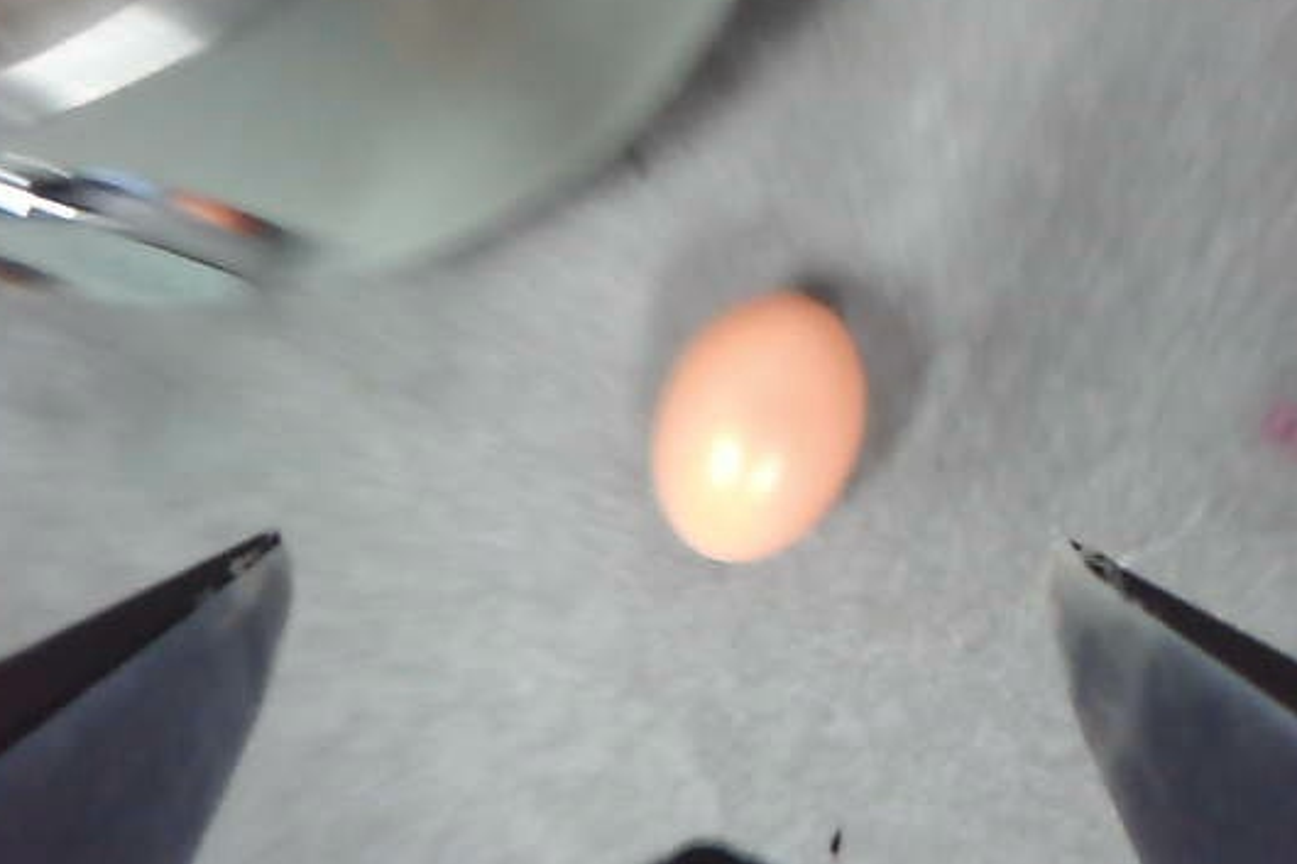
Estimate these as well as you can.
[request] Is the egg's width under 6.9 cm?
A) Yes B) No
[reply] A
